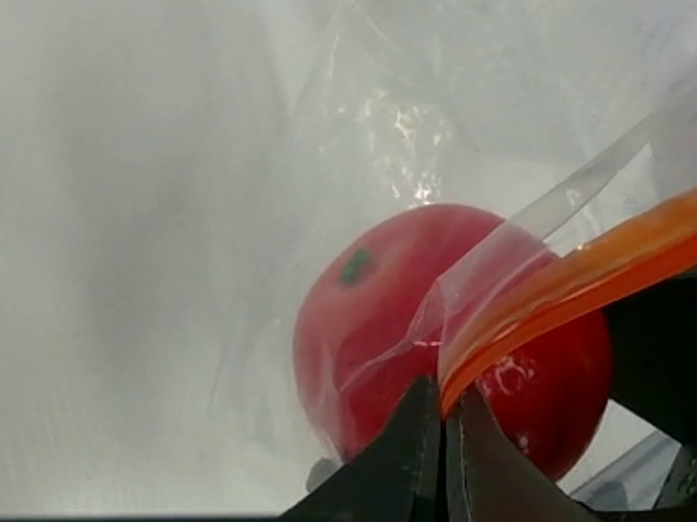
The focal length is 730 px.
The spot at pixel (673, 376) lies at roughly 198 mm from the camera.
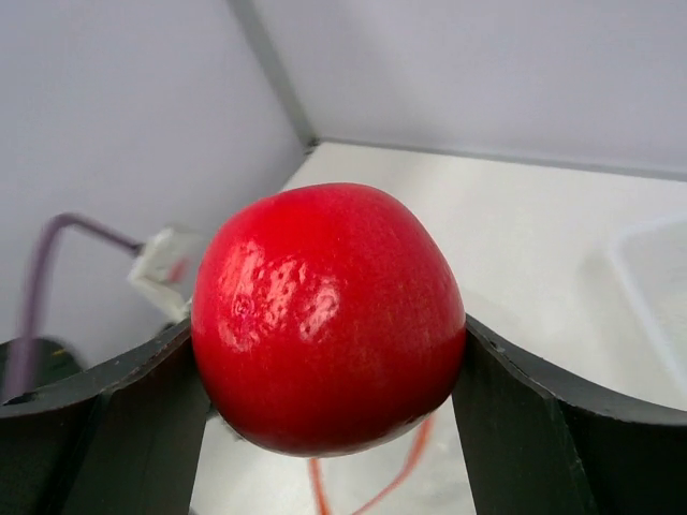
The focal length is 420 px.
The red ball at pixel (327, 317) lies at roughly 93 mm from the camera.
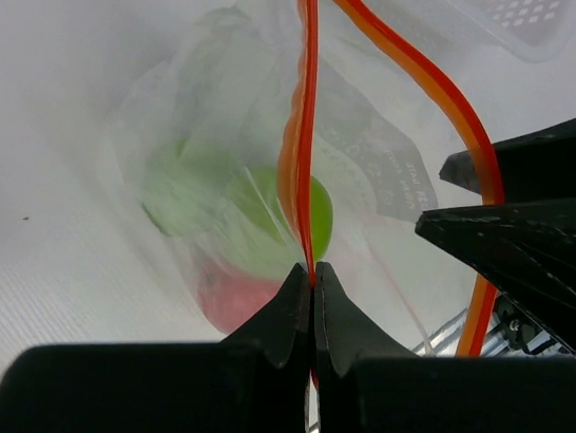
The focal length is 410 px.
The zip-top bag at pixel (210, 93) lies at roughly 356 mm from the camera.
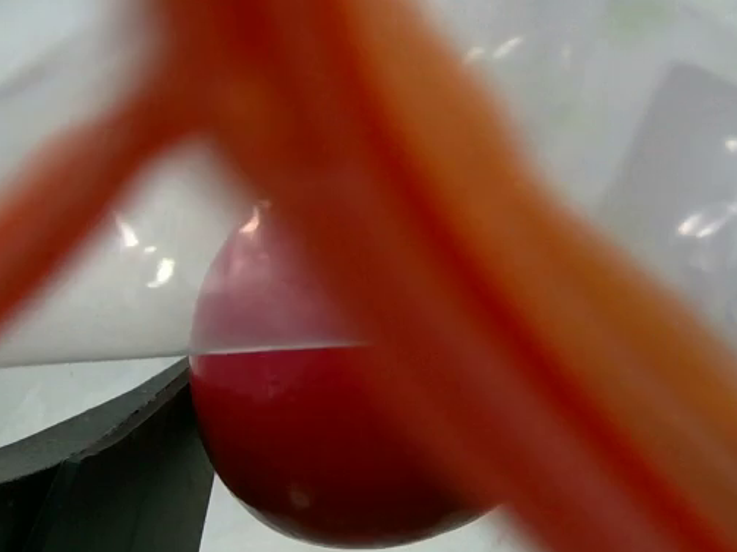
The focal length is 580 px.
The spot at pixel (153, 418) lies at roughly 100 mm from the camera.
